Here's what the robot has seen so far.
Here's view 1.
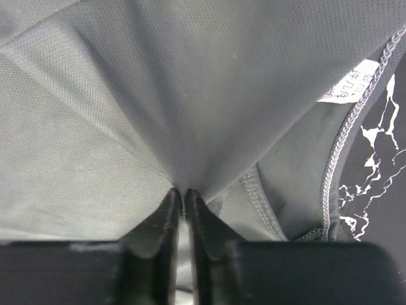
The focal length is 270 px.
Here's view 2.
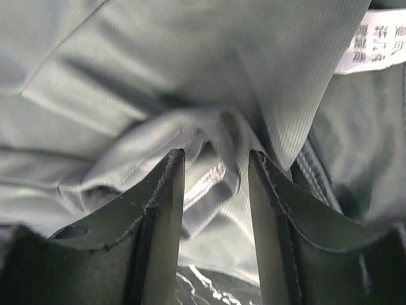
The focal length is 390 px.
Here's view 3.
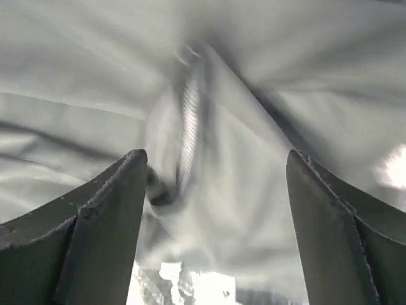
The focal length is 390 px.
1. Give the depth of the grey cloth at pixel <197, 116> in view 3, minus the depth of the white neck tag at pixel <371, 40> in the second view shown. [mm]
107 mm
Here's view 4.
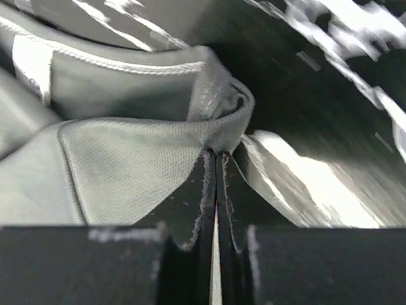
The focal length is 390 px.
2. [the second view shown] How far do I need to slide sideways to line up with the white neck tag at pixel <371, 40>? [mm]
Right by 57 mm
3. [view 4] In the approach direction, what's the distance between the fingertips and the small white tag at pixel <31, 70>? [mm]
Roughly 57 mm
